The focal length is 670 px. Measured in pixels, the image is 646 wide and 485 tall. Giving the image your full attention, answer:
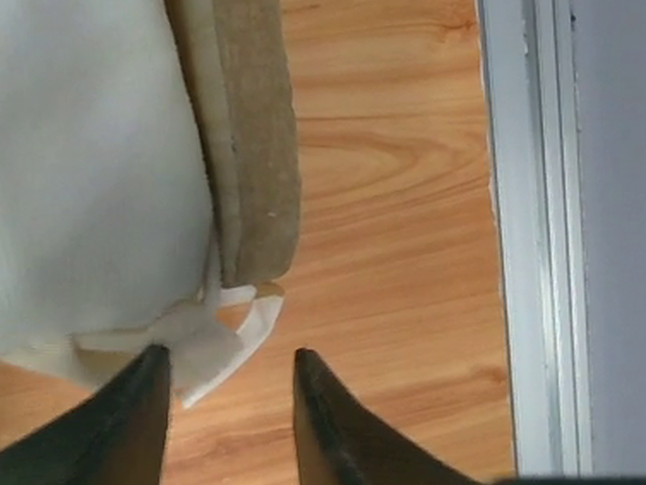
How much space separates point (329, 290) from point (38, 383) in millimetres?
127

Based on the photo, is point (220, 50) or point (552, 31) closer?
point (220, 50)

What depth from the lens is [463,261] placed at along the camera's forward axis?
1.050ft

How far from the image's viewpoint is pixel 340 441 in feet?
0.300

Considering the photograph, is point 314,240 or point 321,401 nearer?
point 321,401

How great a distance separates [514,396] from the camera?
0.354m

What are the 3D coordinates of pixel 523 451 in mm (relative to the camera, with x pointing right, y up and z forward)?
(105, -111, 357)

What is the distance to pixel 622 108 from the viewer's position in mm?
360

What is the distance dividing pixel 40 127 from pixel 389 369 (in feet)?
0.755

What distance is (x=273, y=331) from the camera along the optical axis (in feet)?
0.932

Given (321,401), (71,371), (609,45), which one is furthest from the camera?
(609,45)

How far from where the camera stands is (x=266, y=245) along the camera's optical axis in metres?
0.132

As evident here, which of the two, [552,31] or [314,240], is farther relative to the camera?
[552,31]

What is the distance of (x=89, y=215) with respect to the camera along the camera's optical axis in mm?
116

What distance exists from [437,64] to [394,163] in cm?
4.8

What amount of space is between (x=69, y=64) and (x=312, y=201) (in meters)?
0.183

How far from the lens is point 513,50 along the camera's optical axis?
1.107 ft

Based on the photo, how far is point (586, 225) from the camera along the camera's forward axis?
15.27 inches

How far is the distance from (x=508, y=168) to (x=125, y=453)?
0.289 metres

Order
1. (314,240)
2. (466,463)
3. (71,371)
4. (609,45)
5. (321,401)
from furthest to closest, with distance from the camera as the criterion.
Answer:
(609,45) → (466,463) → (314,240) → (71,371) → (321,401)

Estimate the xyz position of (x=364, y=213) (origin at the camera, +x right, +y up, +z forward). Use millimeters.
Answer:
(17, 13, 297)

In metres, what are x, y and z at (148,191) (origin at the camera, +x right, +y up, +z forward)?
(-0.032, 0.010, 0.122)

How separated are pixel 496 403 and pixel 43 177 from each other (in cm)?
27.7
